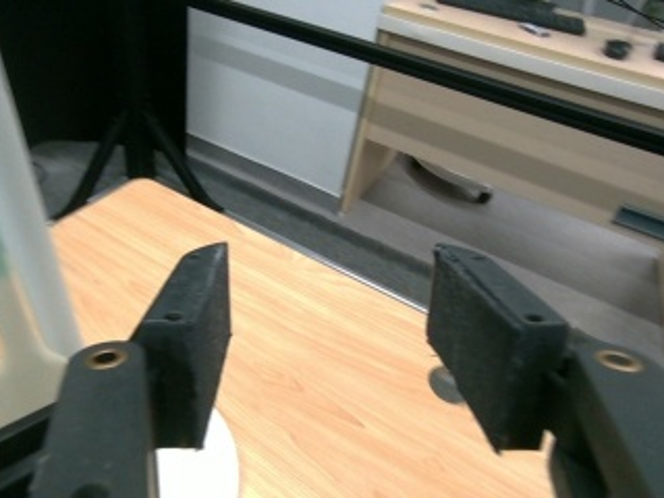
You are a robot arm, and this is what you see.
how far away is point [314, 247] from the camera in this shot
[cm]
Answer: 156.5cm
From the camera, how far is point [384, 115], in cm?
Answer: 148.8cm
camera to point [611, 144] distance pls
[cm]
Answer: 125.3cm
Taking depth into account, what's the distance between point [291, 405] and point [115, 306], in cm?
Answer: 23.6cm
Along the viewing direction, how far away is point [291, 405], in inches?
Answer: 17.9in
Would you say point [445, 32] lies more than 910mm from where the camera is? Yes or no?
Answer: Yes
